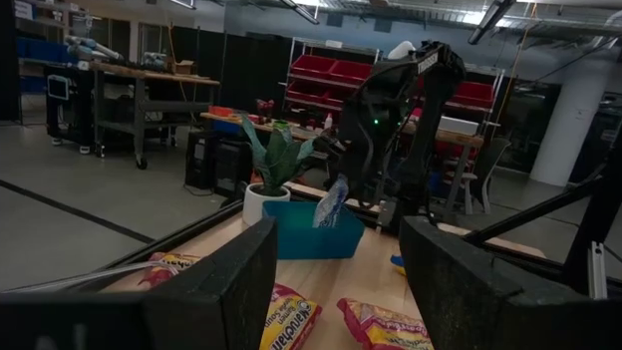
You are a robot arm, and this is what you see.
What's the depth of pixel (516, 137) in this frame? [m] Answer: 4.77
What's the depth of pixel (162, 103) in this frame? [m] Answer: 3.69
What's the depth of pixel (31, 129) in this frame? [m] Answer: 4.12
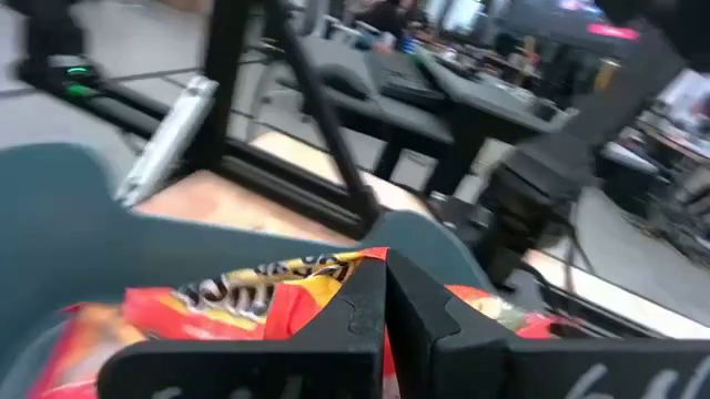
What's the depth of pixel (515, 204) in this frame? [m] Answer: 0.38
What's the depth of pixel (44, 345) in this frame? [m] Answer: 0.21
What's the depth of pixel (566, 320) in this frame? [m] Answer: 0.41
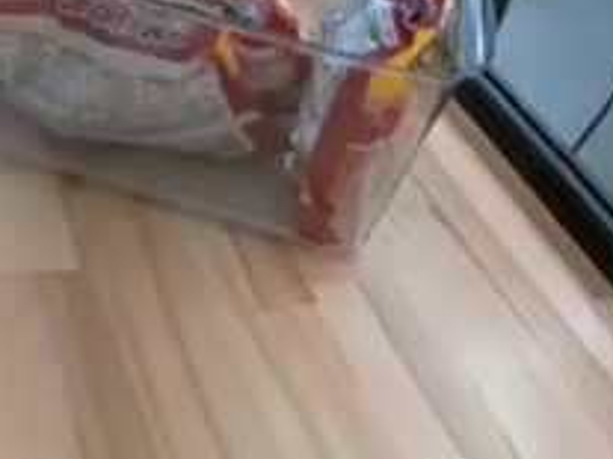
What's the depth of pixel (273, 155) in this frame? [m] Answer: 0.41
What's the depth of pixel (466, 238) in this frame? [m] Answer: 0.48
What's the depth of pixel (128, 282) in this frame? [m] Answer: 0.39
